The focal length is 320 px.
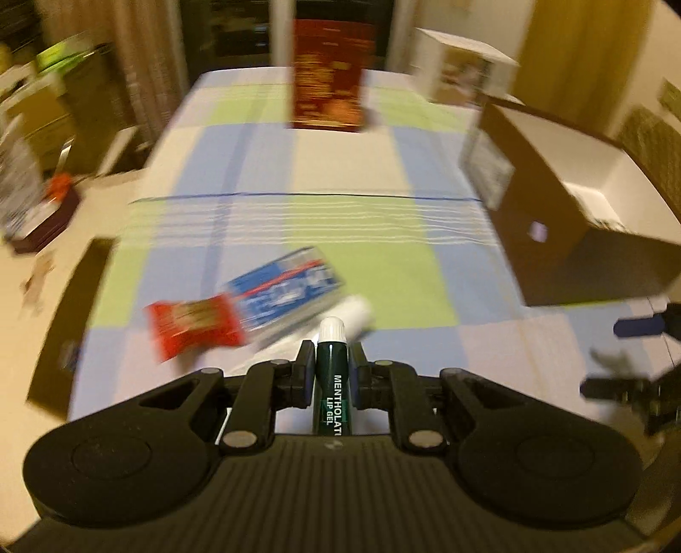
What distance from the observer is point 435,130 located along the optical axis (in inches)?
18.77

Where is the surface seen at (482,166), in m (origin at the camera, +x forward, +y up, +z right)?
(0.360, 0.135, 0.190)

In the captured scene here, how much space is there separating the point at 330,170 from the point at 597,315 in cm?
38.2

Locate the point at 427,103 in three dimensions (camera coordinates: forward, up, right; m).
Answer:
(0.545, 0.333, 0.185)

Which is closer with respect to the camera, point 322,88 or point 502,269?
point 502,269

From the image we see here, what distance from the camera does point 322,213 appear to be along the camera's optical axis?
33.9cm

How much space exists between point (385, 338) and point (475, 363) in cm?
8.3

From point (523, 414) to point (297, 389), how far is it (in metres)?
0.068

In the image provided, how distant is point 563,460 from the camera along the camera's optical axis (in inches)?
1.69

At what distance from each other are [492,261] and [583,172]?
1.083 feet

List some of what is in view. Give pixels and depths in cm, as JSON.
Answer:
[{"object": "brown box", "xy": [566, 221], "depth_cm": 21.6}, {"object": "lip gel tube", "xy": [333, 374], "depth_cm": 12.7}]

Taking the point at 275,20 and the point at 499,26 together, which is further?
the point at 275,20

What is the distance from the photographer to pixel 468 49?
45.2 cm

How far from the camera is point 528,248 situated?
0.910 ft

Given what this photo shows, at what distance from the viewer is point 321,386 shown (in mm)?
124

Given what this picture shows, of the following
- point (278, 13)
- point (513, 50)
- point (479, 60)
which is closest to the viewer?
point (479, 60)

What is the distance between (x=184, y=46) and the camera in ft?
4.316

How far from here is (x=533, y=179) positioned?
0.260 meters
